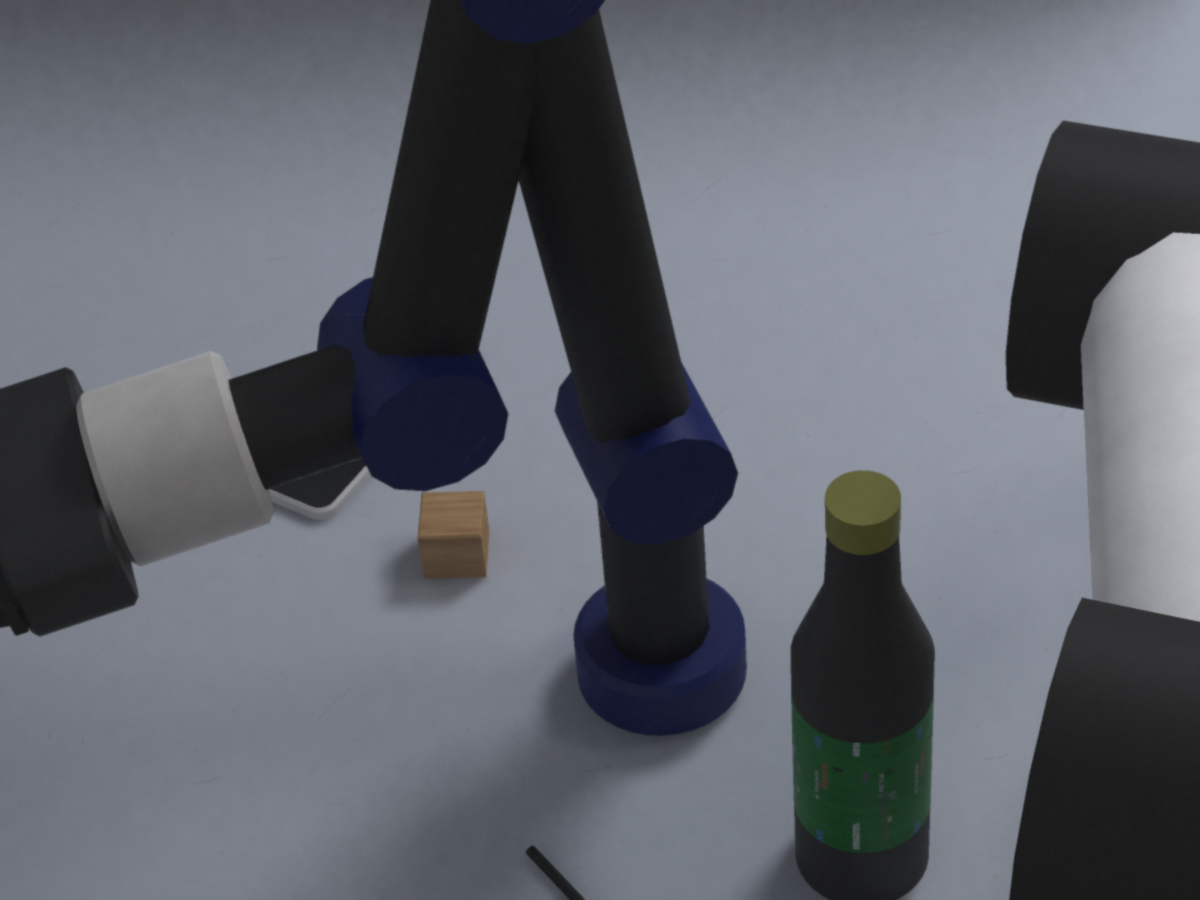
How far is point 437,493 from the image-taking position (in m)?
1.434

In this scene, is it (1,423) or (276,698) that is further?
(276,698)

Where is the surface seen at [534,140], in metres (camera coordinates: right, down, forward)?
(-0.025, -0.119, 1.113)

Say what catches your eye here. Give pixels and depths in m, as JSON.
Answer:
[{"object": "block", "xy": [453, 534], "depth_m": 1.414}]

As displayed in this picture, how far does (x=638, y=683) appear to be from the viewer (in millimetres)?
1335

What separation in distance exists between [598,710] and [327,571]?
0.560 ft

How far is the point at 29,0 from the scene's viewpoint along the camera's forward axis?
1800 mm

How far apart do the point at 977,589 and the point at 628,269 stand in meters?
0.329

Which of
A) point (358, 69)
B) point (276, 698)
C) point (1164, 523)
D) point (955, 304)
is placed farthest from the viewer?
point (358, 69)

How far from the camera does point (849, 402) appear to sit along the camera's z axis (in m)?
1.505

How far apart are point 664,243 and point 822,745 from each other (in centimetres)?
46.1

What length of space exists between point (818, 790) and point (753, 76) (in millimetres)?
592

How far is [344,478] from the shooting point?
147.8cm

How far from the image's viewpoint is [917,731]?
1.209 m

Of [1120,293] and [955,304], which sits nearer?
[1120,293]

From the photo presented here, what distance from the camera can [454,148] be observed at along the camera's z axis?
1.091 meters

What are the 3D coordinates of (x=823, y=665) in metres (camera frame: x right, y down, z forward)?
(0.091, 0.088, 1.183)

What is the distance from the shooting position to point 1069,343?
1071mm
